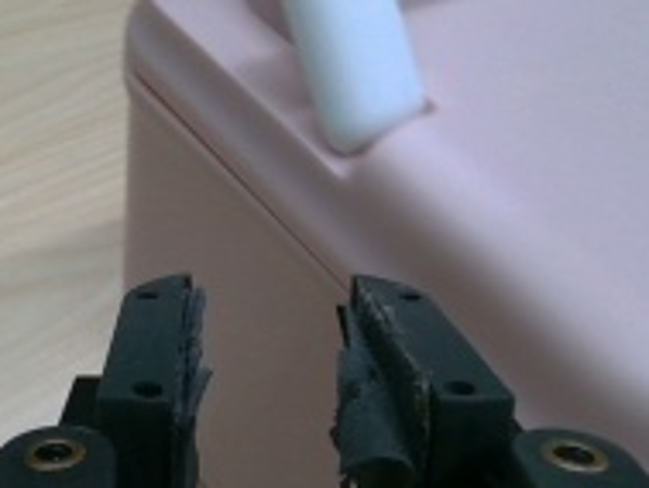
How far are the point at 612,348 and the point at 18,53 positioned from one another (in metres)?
0.356

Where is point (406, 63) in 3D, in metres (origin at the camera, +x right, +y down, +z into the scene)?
(0.014, -0.031, 0.136)

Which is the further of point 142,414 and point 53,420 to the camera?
point 53,420

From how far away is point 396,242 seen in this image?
5.17 inches

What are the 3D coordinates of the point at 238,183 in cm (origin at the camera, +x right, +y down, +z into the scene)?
(-1.8, -1.2, 15.1)

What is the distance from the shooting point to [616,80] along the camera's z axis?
165mm

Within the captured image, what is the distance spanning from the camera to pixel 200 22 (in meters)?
0.156

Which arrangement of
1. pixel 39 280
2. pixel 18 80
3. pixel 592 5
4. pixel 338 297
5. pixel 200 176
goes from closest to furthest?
pixel 338 297 → pixel 200 176 → pixel 592 5 → pixel 39 280 → pixel 18 80

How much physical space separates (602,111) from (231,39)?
7.4 centimetres

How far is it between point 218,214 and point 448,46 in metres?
0.058

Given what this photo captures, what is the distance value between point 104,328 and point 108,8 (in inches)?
9.43

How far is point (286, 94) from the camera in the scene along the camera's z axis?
0.146 metres

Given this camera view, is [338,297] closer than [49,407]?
Yes

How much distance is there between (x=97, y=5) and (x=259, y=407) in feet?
1.093

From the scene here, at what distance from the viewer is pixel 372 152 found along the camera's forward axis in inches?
5.24

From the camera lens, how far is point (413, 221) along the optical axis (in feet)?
0.421

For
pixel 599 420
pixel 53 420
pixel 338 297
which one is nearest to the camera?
pixel 599 420

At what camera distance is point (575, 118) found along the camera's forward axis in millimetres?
151

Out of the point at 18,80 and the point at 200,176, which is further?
the point at 18,80

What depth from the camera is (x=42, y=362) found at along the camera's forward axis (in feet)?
0.833

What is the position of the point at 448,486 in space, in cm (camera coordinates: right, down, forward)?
(1.2, 2.4, 7.6)

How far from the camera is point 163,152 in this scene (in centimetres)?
17.0
